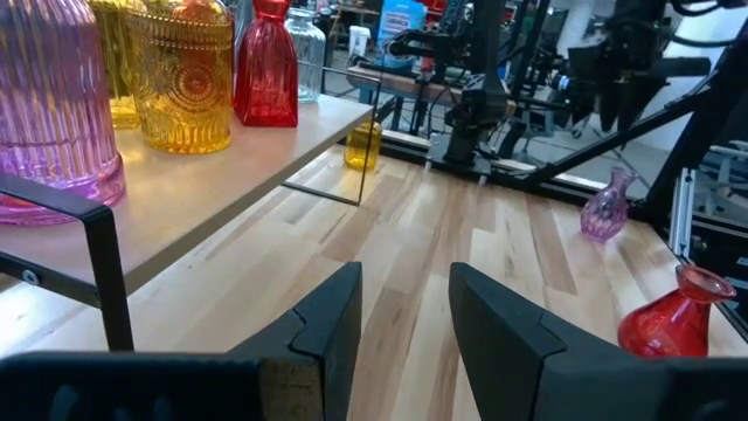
(1) If a second camera were placed far out along the first camera's view direction, facing back at it, which object would it see as more distant, the ribbed pink vase near x=59, y=150 or the red vase near x=663, y=331?
Solution: the ribbed pink vase
(2) Suppose a caption reads 'the ribbed pink vase near x=59, y=150 appears on the right side of the red vase near x=663, y=331'. Is the caption correct?
Solution: no
(3) Starting your eye at the ribbed pink vase near x=59, y=150 in the image and moving it to the red vase near x=663, y=331, does your gaze move right or left?
Solution: right
